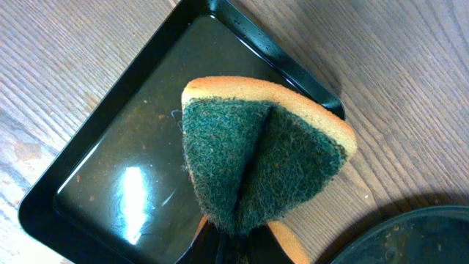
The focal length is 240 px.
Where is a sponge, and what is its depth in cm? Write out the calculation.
Position in the image: (269, 146)
Edges: (227, 77), (295, 205)
Apparent size = sqrt((295 - 227)^2 + (205 - 77)^2) = 145 px
True size ≈ 4.4 cm
Depth = focal length * true size / apparent size = 240 * 4.4 / 145 = 7.3 cm
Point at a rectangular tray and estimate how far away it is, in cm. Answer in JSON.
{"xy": [110, 211], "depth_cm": 25.3}
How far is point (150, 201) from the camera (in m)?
0.26
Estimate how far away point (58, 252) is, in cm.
21.3
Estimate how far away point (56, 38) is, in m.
0.24
